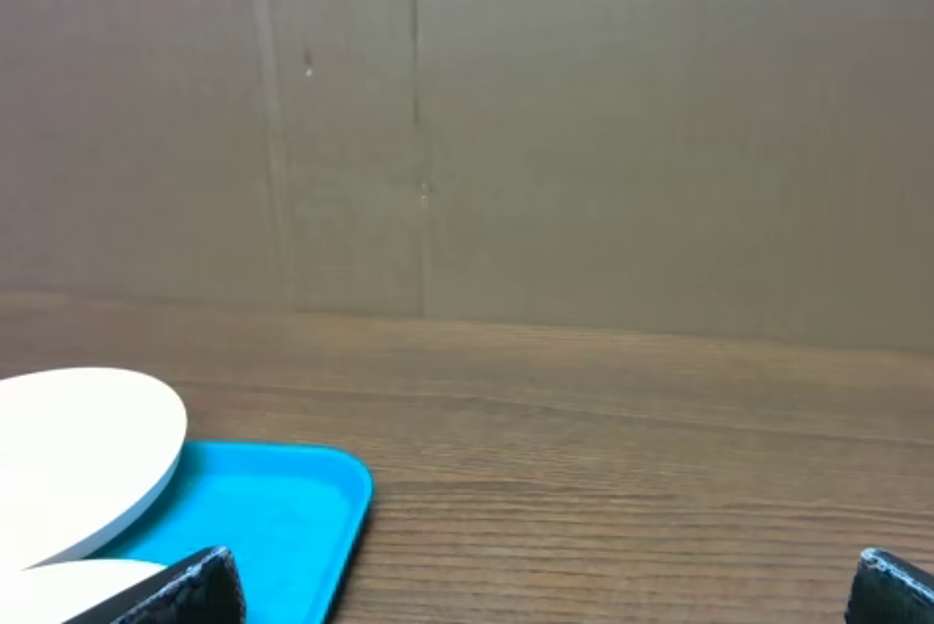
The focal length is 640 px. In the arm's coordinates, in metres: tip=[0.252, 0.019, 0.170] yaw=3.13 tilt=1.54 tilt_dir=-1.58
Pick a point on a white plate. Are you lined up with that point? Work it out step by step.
White plate: pixel (49, 443)
Where the gripper would land, going straight down: below the image
Offset right in the image ~ -0.310 m
Offset up in the image ~ 0.260 m
Image right, in the arm's axes = (cos(yaw), sin(yaw)) = (cos(3.13), sin(3.13)) = (-1.000, 0.012)
Image up, in the arm's axes = (-sin(yaw), cos(yaw)) = (-0.012, -1.000)
Move = offset right * image right + offset up * image up = -0.310 * (-1.000, 0.012) + 0.260 * (-0.012, -1.000) = (0.307, -0.264) m
Goal = tip + move = (0.252, 0.019) + (0.307, -0.264) = (0.559, -0.245) m
Distance to move = sqrt(0.307**2 + (-0.264)**2) = 0.405 m
Lined up (within 0.02 m)? 0.405 >= 0.02, so no
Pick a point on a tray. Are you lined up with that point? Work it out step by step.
Tray: pixel (266, 499)
Where the gripper would land, going straight down: below the image
Offset right in the image ~ -0.161 m
Offset up in the image ~ 0.229 m
Image right, in the arm's axes = (cos(yaw), sin(yaw)) = (cos(3.13), sin(3.13)) = (-1.000, 0.012)
Image up, in the arm's axes = (-sin(yaw), cos(yaw)) = (-0.012, -1.000)
Move = offset right * image right + offset up * image up = -0.161 * (-1.000, 0.012) + 0.229 * (-0.012, -1.000) = (0.158, -0.231) m
Goal = tip + move = (0.252, 0.019) + (0.158, -0.231) = (0.410, -0.212) m
Distance to move = sqrt(0.158**2 + (-0.231)**2) = 0.280 m
Lined up (within 0.02 m)? 0.280 >= 0.02, so no
